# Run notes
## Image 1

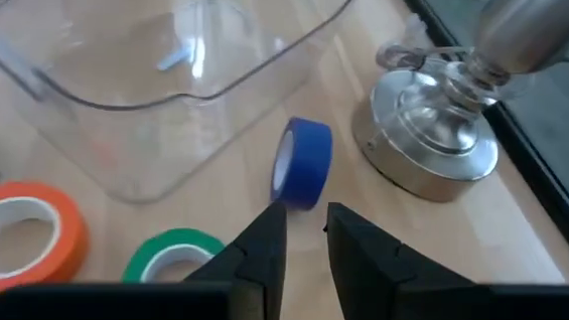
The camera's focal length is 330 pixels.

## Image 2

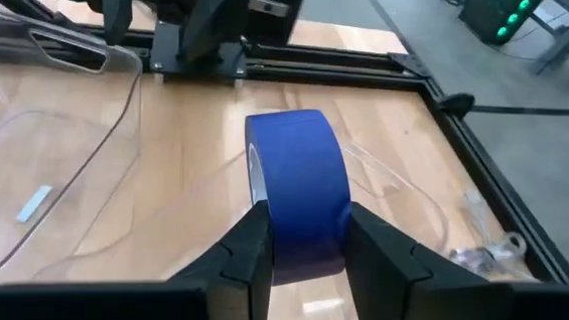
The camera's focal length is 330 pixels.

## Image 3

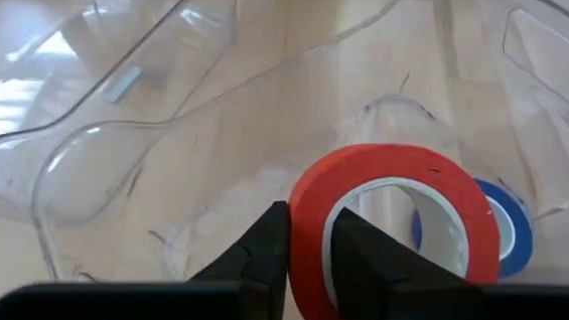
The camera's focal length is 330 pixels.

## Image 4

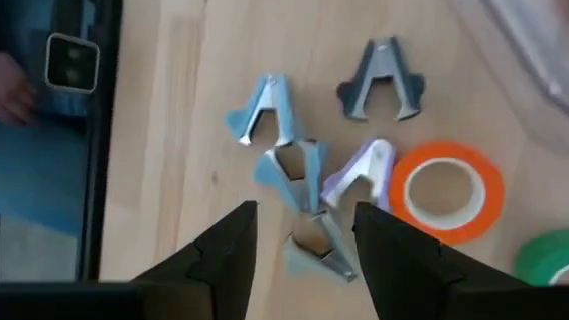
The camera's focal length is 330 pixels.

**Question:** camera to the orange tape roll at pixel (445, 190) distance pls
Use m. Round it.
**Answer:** 0.22 m

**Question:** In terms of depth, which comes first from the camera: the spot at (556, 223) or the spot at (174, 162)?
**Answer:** the spot at (556, 223)

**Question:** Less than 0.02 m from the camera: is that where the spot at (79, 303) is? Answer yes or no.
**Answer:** no

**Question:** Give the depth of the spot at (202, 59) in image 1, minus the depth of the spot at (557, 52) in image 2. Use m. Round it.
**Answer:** -2.41 m

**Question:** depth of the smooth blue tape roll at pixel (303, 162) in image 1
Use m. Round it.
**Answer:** 0.20 m

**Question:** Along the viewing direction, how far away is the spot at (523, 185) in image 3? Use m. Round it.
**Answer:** 0.24 m

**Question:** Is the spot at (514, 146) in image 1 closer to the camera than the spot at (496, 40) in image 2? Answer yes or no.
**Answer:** yes

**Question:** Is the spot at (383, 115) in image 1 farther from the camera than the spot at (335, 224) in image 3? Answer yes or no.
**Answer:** yes

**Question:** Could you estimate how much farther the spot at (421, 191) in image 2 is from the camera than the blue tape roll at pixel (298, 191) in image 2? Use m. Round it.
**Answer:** 0.31 m

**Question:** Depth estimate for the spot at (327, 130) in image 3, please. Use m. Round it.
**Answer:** 0.26 m

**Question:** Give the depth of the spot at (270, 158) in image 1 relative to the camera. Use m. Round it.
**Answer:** 0.26 m

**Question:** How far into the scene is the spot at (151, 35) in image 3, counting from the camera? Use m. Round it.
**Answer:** 0.30 m

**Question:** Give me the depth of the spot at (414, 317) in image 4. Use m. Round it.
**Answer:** 0.07 m

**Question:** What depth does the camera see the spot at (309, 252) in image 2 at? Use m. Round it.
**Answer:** 0.10 m

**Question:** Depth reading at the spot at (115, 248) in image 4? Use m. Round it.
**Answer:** 0.32 m

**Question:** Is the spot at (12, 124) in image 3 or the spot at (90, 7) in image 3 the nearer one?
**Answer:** the spot at (12, 124) in image 3

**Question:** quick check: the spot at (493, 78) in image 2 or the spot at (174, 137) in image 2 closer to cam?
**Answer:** the spot at (174, 137) in image 2

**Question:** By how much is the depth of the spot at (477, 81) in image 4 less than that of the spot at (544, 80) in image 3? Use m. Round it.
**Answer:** 0.08 m

